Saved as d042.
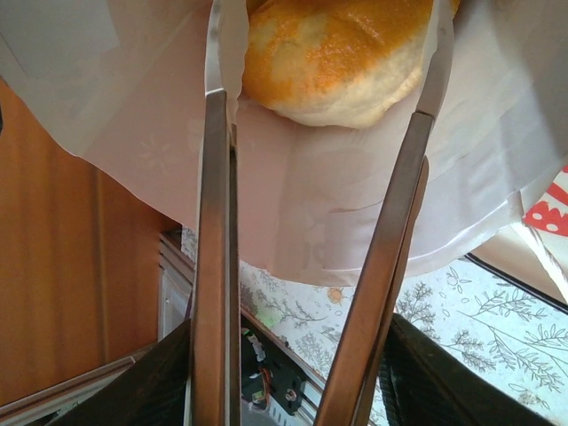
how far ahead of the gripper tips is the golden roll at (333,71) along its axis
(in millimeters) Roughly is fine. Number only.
120
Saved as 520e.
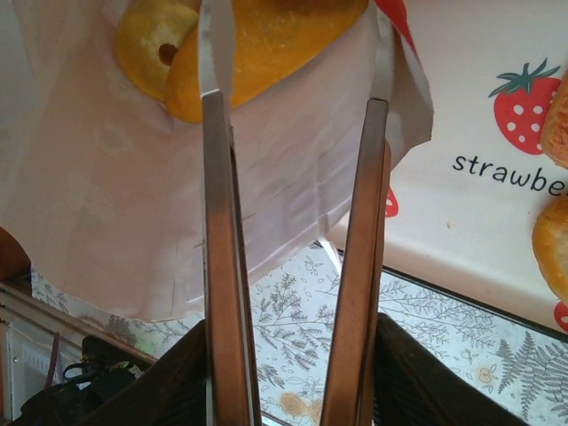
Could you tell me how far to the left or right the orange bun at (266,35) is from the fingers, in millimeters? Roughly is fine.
14 left
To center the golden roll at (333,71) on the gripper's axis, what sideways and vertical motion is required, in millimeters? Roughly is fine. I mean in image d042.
22 right / 58 up
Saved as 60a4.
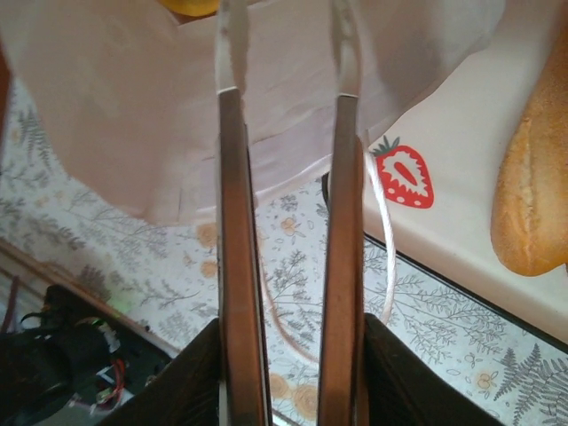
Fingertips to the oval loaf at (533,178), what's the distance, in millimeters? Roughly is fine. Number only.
215
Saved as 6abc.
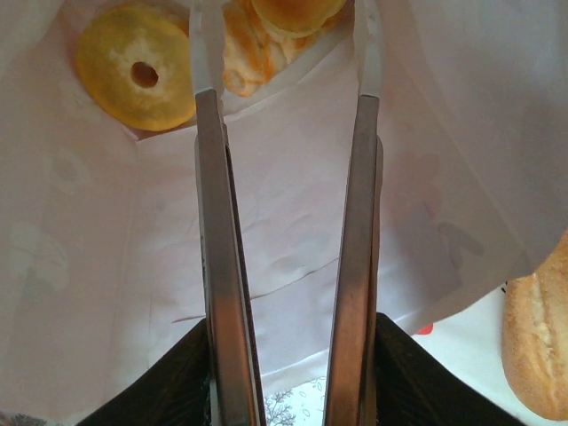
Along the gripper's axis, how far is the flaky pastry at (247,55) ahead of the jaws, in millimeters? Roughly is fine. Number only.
184
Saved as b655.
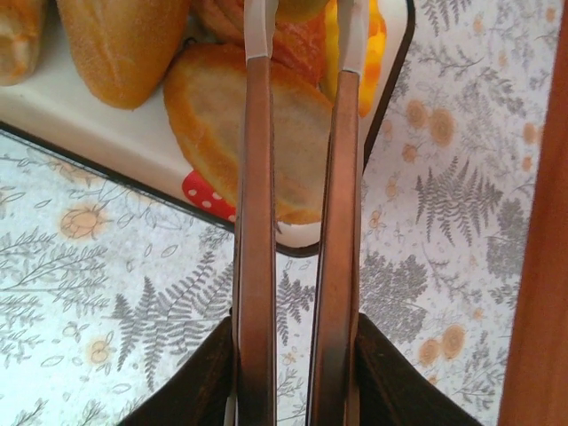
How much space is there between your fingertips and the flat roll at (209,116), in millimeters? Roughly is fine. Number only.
138
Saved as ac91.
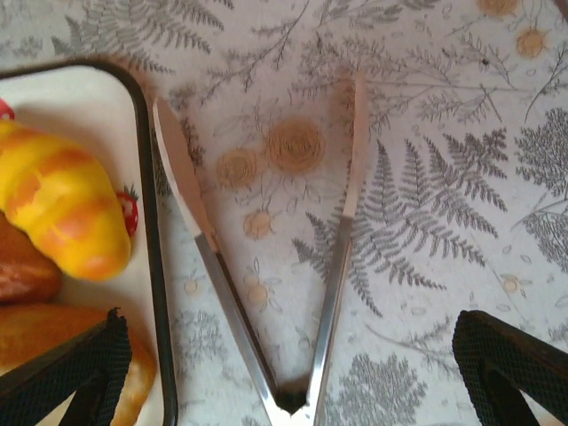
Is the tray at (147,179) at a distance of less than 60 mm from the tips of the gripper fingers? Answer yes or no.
no
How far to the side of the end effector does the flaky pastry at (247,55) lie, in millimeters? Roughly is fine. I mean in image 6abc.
28 left
